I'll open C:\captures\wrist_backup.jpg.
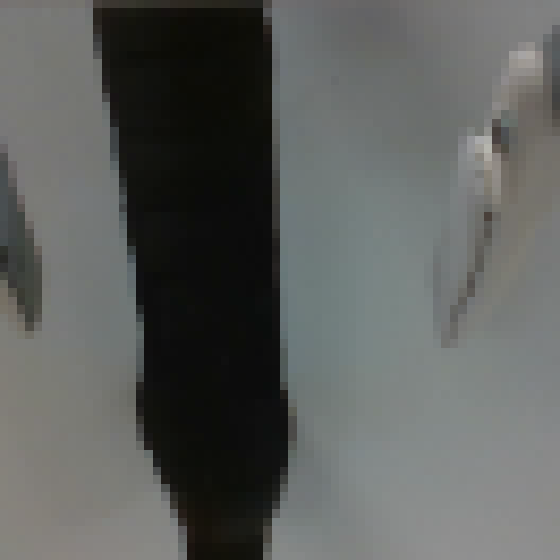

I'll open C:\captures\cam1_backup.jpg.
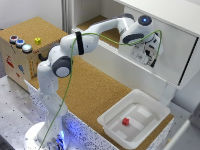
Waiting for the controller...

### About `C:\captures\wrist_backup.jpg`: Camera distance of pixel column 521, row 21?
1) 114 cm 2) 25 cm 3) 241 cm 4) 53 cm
2)

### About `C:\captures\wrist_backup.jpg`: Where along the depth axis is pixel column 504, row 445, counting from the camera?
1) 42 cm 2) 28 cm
2)

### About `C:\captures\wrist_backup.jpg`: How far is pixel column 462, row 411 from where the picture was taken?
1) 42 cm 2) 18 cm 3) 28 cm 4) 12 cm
3)

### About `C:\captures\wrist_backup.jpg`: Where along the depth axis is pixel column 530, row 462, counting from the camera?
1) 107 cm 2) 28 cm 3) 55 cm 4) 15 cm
2)

